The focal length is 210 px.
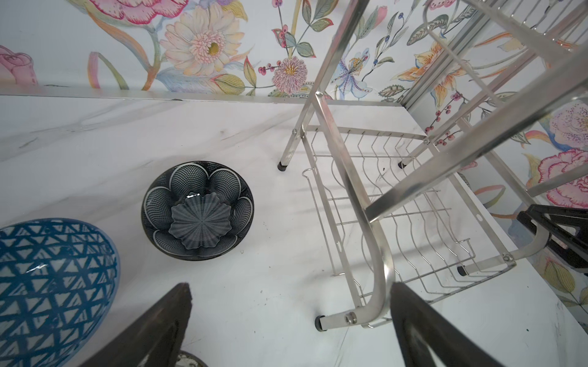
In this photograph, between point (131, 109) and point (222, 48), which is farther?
point (222, 48)

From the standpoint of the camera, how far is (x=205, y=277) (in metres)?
0.247

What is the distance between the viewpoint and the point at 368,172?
447 mm

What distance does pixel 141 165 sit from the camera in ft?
0.955

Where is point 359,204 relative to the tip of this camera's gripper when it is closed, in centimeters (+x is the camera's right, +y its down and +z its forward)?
(6.2, -2.9, 8.8)

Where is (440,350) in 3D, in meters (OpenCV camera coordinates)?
(0.048, 0.052, 0.067)

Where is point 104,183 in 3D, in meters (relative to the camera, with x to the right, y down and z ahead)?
(-0.239, 0.006, 0.264)

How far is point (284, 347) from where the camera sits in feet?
0.777

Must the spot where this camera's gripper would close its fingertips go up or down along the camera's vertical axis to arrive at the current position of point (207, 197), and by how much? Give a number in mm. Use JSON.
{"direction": "up", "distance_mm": 27}

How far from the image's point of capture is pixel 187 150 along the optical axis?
0.329m

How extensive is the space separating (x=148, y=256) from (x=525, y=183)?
2.619 ft

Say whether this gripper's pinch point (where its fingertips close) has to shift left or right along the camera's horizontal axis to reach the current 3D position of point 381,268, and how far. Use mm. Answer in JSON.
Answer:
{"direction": "right", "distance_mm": 70}

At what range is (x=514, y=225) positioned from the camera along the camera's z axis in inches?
21.16

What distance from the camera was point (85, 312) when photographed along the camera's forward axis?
0.190m

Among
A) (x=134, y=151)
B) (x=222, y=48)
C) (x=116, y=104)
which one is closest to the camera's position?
(x=134, y=151)

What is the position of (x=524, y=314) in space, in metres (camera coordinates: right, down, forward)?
(0.432, 0.236, 0.382)

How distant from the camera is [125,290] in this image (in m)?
0.217

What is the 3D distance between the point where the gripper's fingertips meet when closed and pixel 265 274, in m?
0.192

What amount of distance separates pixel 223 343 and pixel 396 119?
0.645 m

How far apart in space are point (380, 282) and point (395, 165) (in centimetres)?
39.3

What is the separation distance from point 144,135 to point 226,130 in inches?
4.90

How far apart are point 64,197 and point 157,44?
0.256 meters

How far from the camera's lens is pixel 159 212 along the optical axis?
231 millimetres

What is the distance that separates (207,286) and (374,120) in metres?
0.536

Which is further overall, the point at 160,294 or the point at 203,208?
the point at 203,208

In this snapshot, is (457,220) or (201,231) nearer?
(201,231)

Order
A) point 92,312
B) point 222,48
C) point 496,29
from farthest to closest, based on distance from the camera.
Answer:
point 496,29 > point 222,48 > point 92,312
